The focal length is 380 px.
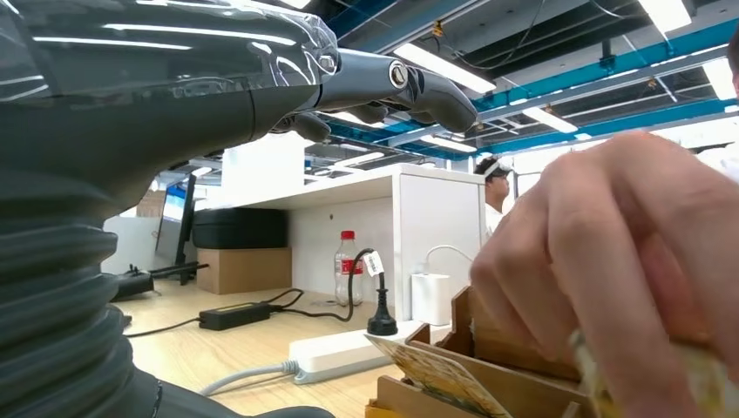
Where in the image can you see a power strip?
[335,355]

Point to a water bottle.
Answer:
(347,266)

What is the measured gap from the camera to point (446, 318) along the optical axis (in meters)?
0.48
